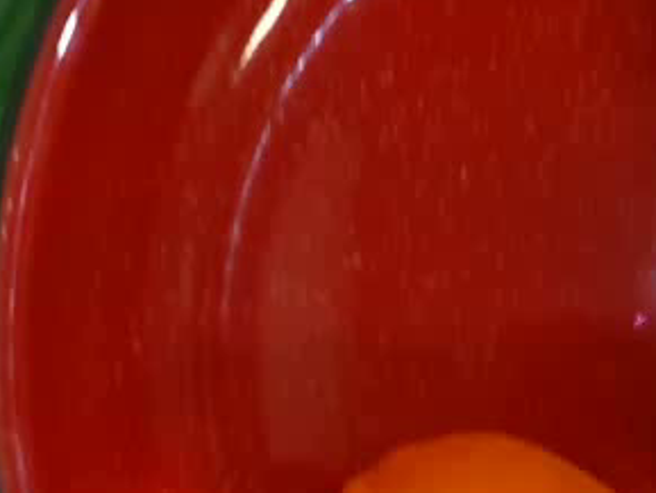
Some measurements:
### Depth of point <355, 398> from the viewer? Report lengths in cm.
Maybe 23.7 centimeters.

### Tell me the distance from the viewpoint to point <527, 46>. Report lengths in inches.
Close to 9.3 inches.

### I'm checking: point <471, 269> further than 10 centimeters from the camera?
Yes.

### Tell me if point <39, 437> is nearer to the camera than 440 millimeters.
Yes.

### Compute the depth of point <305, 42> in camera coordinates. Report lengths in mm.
Maybe 239 millimeters.

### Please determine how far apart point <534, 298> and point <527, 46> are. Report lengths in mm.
Approximately 42 millimeters.

